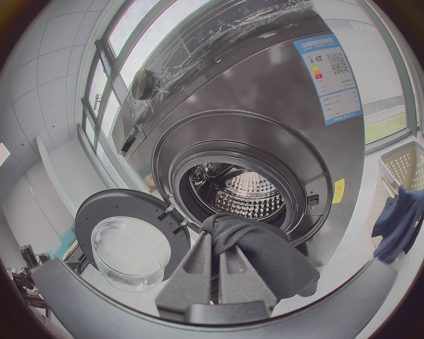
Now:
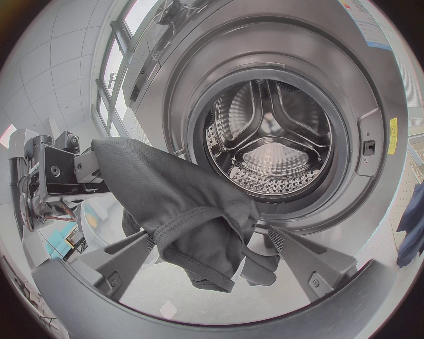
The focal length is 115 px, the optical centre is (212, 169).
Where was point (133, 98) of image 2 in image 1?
[125, 150]
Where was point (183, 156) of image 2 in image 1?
[172, 198]
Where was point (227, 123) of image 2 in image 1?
hidden
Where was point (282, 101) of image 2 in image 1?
hidden
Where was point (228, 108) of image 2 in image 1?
hidden
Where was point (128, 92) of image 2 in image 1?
[119, 144]
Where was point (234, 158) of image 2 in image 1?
[217, 184]
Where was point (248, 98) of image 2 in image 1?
hidden
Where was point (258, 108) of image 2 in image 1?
hidden
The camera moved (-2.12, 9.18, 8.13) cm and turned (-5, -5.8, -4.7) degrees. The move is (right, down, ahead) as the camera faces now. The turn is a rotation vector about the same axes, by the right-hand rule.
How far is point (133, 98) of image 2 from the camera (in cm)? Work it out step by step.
Same point in image 1: (125, 150)
Lens distortion: too large to triangulate
Depth ≈ 26.1 cm
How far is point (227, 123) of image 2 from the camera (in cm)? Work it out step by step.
Same point in image 1: hidden, so can't triangulate
Depth ≈ 51.3 cm
